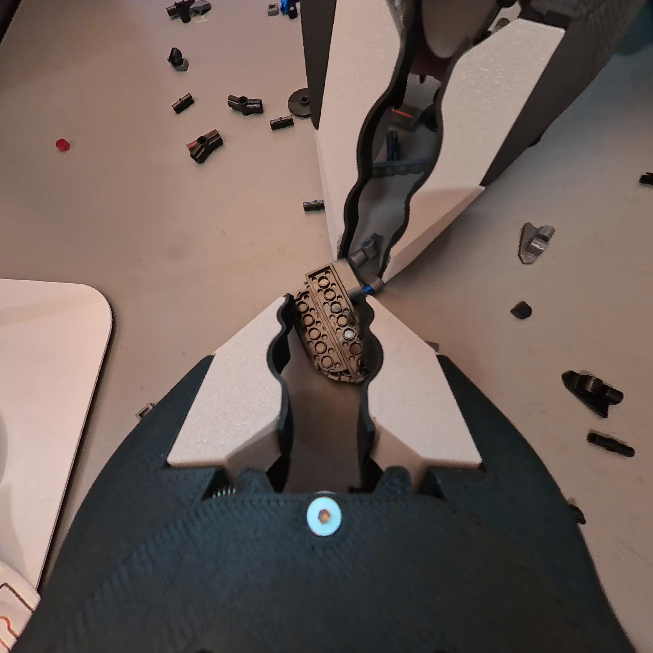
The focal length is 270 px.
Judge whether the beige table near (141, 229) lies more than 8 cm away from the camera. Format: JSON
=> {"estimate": true}
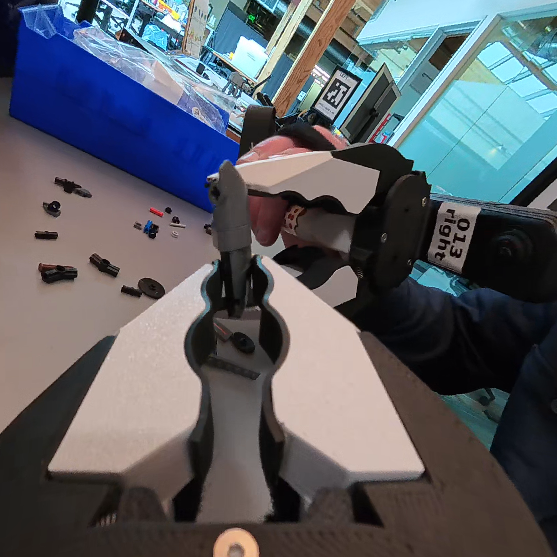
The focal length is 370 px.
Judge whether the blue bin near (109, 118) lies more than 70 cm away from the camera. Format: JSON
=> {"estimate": false}
